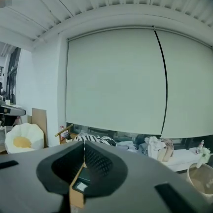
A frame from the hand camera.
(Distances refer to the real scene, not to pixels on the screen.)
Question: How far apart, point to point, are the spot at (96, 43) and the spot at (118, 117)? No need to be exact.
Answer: approximately 135 cm

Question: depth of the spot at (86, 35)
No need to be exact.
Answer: approximately 112 cm

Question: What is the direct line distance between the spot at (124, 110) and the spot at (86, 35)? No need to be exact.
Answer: approximately 159 cm

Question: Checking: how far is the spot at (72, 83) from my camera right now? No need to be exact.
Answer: approximately 126 cm

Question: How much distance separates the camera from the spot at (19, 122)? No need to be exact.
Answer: approximately 108 cm

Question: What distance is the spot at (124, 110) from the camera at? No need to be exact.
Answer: approximately 116 cm

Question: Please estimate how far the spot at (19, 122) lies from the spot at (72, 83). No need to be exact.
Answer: approximately 185 cm

